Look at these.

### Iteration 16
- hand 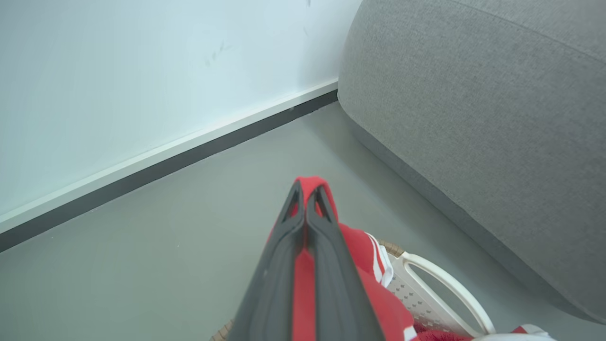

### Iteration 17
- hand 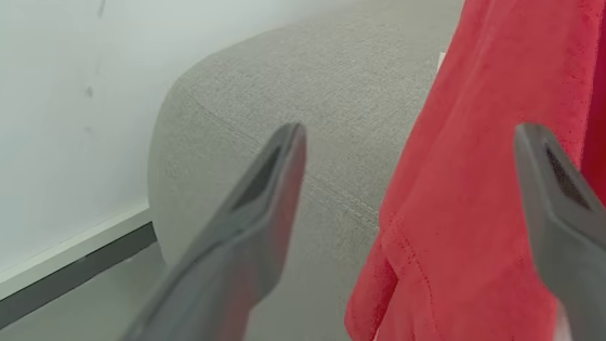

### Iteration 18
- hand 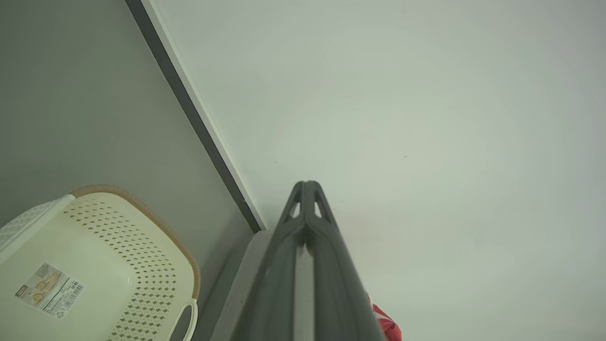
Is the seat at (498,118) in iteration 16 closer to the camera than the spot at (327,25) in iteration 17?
yes
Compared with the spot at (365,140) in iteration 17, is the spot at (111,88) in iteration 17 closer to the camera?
no
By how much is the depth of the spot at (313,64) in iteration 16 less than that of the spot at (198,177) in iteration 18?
0.166 meters
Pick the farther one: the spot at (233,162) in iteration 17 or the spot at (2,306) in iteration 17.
the spot at (2,306) in iteration 17
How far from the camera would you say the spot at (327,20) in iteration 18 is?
approx. 0.489 meters
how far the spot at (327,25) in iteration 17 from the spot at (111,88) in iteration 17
approx. 0.262 meters
